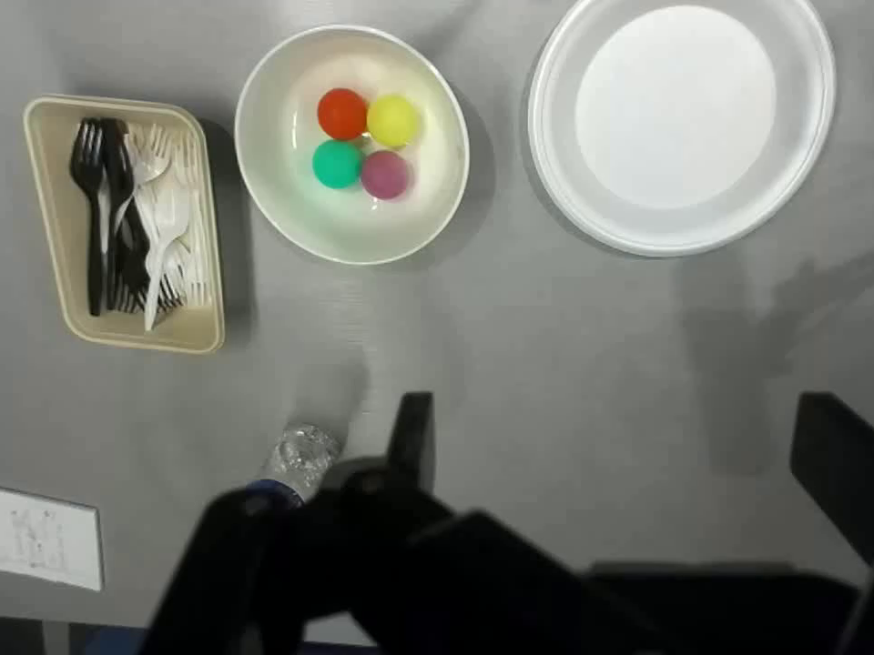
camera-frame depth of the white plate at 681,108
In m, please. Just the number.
0.527
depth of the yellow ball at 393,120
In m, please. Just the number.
0.512
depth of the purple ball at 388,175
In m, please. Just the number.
0.531
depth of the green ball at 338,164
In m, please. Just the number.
0.529
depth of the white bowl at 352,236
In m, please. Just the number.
0.554
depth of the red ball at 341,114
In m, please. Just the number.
0.515
